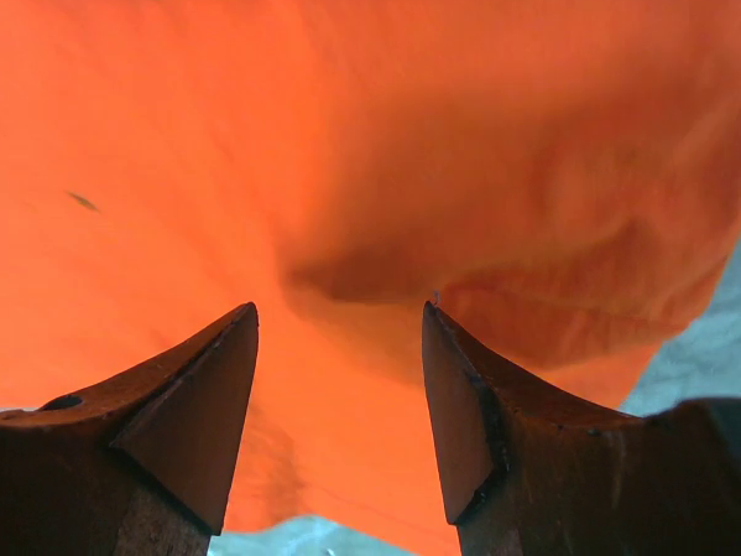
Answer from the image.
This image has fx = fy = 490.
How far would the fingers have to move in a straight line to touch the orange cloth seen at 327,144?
Looks like 5.1 cm.
